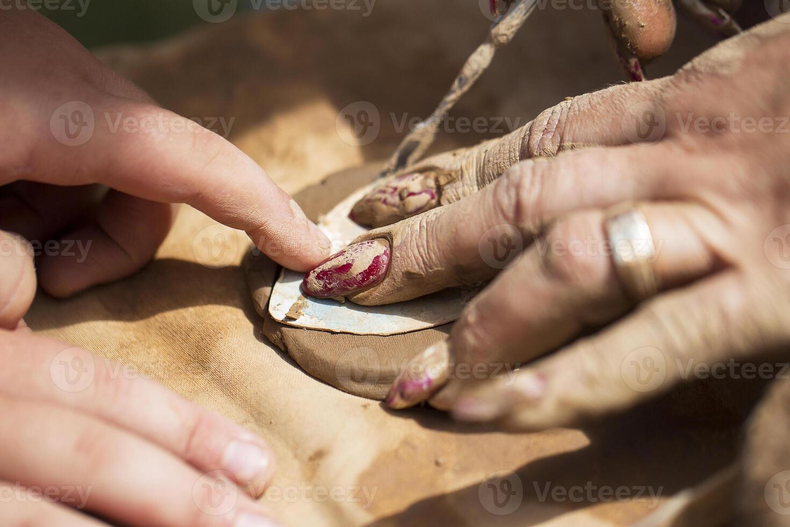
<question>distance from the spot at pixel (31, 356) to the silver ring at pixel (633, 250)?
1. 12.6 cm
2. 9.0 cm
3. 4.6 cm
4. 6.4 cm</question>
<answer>1</answer>
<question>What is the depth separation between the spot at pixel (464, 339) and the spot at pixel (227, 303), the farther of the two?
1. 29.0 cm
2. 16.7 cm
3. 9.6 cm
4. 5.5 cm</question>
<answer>4</answer>
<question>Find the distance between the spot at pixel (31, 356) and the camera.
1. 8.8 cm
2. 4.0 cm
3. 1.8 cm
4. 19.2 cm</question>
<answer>4</answer>
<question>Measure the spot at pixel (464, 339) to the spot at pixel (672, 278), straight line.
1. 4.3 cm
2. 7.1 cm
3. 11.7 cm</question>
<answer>1</answer>
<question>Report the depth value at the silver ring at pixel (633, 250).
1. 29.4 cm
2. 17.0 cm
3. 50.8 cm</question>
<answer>2</answer>
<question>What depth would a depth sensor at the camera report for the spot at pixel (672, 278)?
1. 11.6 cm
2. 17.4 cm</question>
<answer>2</answer>
